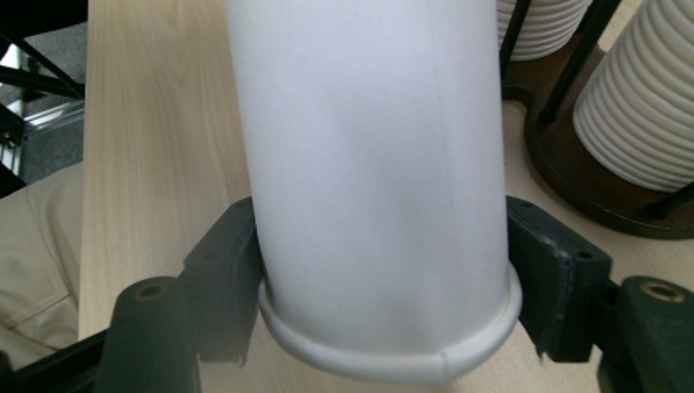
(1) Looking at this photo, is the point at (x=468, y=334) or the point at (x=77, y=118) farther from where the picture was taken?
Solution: the point at (x=77, y=118)
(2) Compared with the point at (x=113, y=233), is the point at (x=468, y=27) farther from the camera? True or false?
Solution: false
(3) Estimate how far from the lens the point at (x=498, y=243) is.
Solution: 0.070 metres
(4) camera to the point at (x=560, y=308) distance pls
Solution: 0.070 metres
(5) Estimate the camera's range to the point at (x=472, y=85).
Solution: 0.062 metres
